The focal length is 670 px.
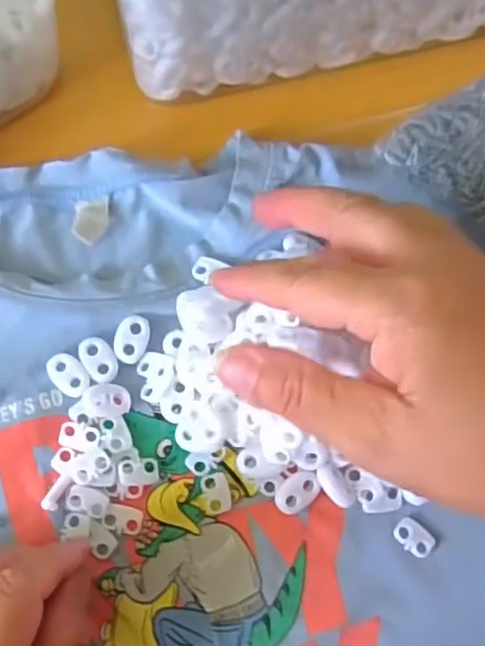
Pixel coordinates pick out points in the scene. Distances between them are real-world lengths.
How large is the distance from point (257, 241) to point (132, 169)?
0.067 m

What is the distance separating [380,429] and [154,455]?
12.2cm

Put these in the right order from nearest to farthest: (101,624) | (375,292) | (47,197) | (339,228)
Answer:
(375,292), (339,228), (101,624), (47,197)

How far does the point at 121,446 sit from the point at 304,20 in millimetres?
195

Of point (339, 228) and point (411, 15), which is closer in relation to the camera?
point (339, 228)

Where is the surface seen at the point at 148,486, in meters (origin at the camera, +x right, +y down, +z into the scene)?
(-0.042, 0.074, 0.294)

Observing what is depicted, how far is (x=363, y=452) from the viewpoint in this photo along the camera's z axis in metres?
0.214

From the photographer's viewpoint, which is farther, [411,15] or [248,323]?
[411,15]

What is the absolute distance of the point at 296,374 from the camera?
223 mm

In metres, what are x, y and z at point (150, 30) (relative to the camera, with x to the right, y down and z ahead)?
(-0.039, -0.116, 0.291)

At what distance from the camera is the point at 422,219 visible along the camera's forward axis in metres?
0.236

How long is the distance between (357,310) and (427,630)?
0.542 ft

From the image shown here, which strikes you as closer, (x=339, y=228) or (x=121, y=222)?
(x=339, y=228)

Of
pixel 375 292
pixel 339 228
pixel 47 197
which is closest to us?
pixel 375 292

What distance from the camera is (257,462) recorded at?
295 mm

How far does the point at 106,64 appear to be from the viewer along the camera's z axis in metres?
0.347

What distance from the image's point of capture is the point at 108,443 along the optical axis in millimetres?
294

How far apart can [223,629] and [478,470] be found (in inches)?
5.51

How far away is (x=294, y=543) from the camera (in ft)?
0.970

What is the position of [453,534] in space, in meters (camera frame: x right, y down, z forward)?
(0.094, 0.095, 0.303)

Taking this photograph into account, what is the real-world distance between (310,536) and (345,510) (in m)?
0.020

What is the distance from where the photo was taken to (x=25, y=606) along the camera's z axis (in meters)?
0.219

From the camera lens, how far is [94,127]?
1.127 ft
